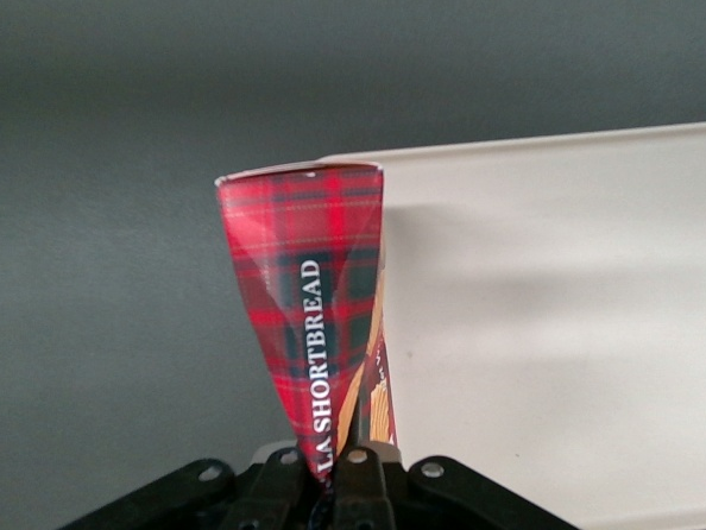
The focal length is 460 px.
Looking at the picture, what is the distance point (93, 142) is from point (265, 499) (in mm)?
269

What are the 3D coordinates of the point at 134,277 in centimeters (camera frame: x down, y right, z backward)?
(0.8, -13.7, -29.2)

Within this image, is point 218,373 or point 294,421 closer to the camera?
point 294,421

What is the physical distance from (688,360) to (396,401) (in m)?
0.197

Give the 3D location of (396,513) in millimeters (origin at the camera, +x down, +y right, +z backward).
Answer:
(57, 10, -104)

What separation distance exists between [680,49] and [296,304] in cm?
32.1

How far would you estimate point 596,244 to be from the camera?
0.294 m

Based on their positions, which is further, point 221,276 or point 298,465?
point 221,276

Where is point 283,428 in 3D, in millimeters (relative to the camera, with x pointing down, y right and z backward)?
(106, -45, -299)

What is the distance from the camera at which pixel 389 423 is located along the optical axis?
18.4cm

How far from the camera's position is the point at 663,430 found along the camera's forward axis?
301mm

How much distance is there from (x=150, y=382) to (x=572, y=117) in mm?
318

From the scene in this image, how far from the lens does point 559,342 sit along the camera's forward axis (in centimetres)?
29.6

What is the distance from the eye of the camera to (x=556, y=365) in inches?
11.70

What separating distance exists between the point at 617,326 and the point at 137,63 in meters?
0.347

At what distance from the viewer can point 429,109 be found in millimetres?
289

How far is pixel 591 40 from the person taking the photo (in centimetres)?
28.8

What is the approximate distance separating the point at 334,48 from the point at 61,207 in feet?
0.643

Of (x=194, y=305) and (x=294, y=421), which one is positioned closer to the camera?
(x=294, y=421)

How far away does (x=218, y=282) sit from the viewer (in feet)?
0.961

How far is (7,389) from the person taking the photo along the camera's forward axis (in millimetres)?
294
